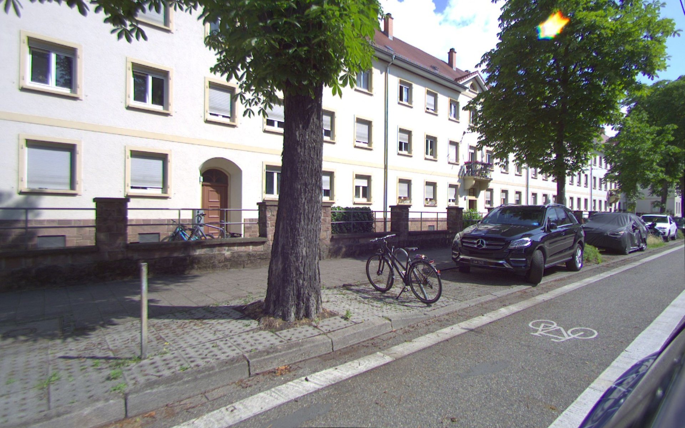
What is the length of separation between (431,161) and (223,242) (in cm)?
1819

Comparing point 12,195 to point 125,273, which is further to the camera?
point 12,195

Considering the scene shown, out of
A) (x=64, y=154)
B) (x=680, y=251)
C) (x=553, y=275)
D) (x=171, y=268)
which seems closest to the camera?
(x=171, y=268)

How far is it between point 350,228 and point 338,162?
7.34m

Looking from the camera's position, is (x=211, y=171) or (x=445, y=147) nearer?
(x=211, y=171)

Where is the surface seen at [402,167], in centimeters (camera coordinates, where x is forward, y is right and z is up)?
(2176, 395, 252)

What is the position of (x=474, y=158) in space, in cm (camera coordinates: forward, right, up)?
(2772, 1067, 386)

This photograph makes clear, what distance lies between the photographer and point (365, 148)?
64.7 feet

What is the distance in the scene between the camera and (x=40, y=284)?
20.3 feet

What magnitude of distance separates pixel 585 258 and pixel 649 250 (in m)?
8.83

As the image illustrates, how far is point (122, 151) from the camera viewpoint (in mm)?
12268

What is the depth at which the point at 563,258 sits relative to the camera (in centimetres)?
880

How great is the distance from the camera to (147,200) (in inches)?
503

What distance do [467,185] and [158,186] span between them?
20.9 meters

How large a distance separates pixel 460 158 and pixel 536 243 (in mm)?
18747

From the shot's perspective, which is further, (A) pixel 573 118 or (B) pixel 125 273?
(A) pixel 573 118

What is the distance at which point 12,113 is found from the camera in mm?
10482

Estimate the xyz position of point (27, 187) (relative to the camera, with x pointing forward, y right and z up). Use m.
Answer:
(10.79, -9.46, 0.67)

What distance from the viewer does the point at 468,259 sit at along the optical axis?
8181 millimetres

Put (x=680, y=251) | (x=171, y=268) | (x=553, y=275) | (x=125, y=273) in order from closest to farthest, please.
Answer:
(x=125, y=273) < (x=171, y=268) < (x=553, y=275) < (x=680, y=251)

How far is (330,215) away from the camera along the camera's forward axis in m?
11.2

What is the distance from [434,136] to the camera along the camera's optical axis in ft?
79.1

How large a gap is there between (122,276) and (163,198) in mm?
6710
